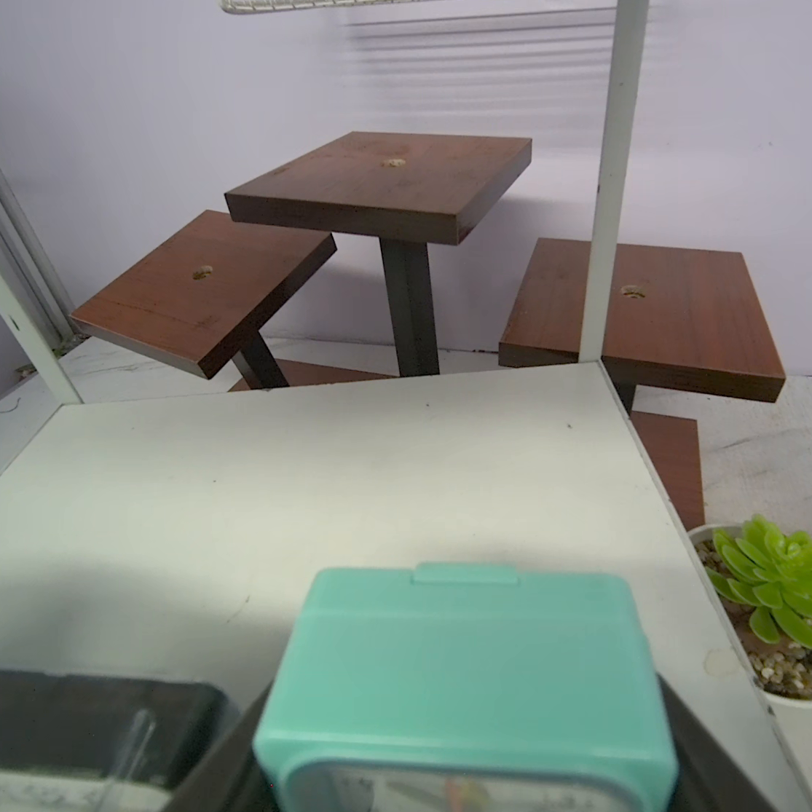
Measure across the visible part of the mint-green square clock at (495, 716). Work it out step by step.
Real span: about 5.5 cm
Edge pixels: (263, 716), (664, 716)
Span in the image = 664 - 263 = 401 px
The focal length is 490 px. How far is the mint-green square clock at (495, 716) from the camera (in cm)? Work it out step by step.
Depth = focal length * real span / span in the image = 490 * 5.5 / 401 = 6.7 cm
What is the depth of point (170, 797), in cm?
6.4
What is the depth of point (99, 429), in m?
0.24
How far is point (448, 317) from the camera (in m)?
0.57
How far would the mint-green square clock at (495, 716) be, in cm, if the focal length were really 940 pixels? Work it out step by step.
Depth = focal length * real span / span in the image = 940 * 5.5 / 401 = 12.9 cm
